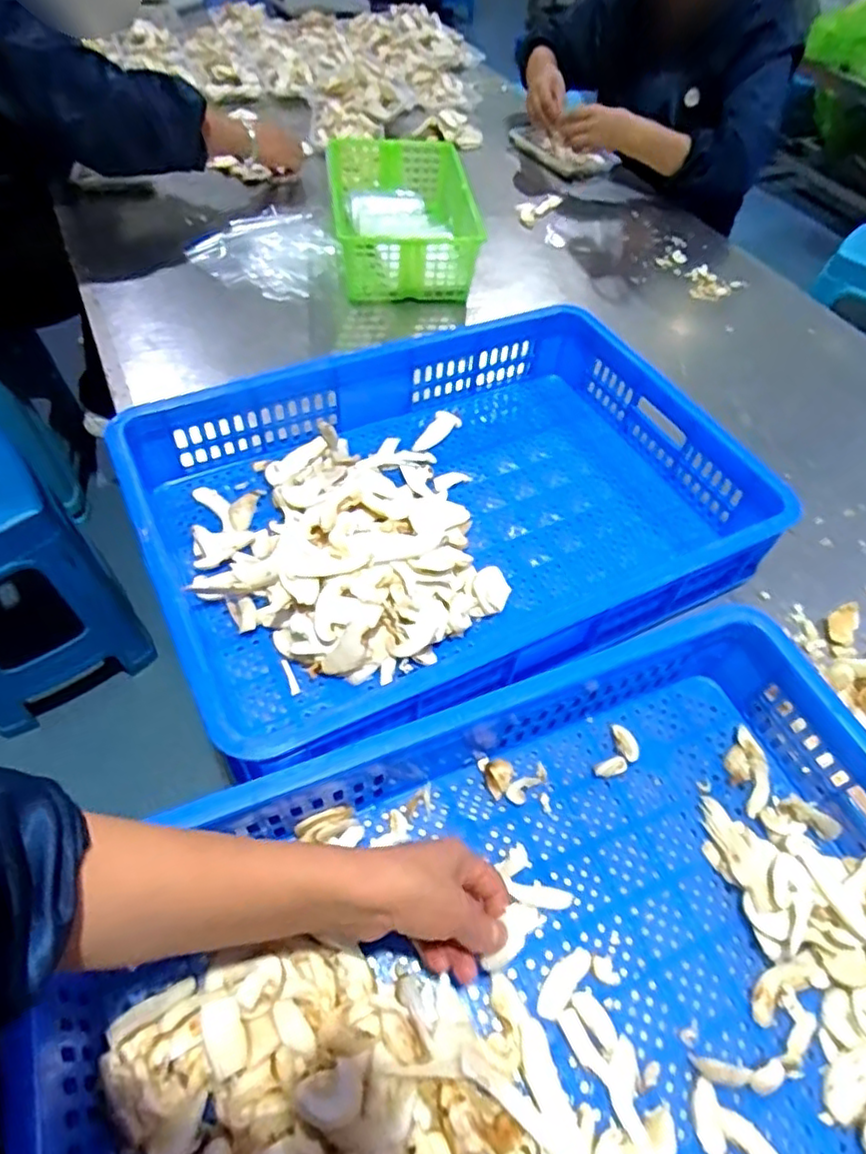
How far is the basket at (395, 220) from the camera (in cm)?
106.0
